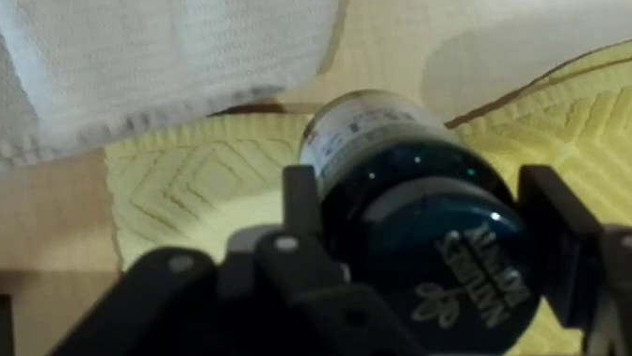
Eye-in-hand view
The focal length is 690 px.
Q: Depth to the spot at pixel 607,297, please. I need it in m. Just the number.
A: 0.117
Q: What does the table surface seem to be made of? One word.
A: Wood
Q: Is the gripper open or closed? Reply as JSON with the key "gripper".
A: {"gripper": "open"}
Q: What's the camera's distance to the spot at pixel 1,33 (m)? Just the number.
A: 0.294
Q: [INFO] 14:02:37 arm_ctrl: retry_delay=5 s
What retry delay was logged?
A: 5 s
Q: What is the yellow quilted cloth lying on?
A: The light wooden surface
